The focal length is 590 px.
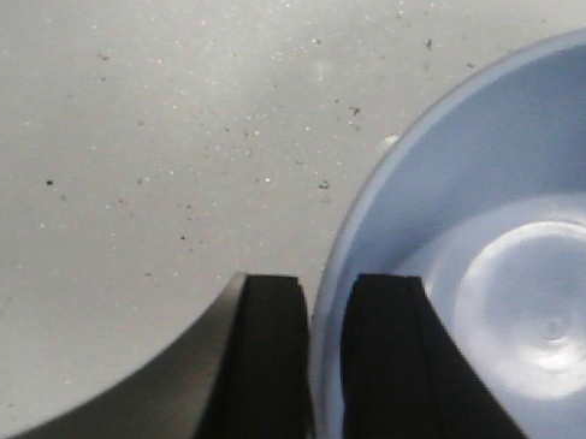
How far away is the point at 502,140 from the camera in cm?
13.8

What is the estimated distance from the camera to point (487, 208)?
6.21 inches

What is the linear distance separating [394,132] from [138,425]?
0.116 metres

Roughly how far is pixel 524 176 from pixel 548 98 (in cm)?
2.8

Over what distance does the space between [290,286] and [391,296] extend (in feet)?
0.062

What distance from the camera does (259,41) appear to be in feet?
0.545

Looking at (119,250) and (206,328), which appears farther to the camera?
(119,250)

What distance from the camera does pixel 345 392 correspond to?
3.61 inches

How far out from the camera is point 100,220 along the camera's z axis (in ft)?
0.552

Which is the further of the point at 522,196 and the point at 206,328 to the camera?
the point at 522,196

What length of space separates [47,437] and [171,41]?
12.3 cm

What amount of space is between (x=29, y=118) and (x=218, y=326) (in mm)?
105

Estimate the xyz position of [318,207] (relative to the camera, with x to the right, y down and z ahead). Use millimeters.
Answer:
(7, -3, 167)

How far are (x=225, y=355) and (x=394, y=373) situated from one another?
24 millimetres

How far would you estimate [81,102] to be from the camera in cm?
16.8

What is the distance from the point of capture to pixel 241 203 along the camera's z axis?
0.167 meters

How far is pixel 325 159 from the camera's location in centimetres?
16.6

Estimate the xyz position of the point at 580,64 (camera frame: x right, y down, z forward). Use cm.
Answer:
(6.0, -3.3, 12.0)

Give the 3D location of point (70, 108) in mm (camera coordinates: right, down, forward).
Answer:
(-62, -31, 168)

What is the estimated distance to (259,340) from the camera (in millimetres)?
95
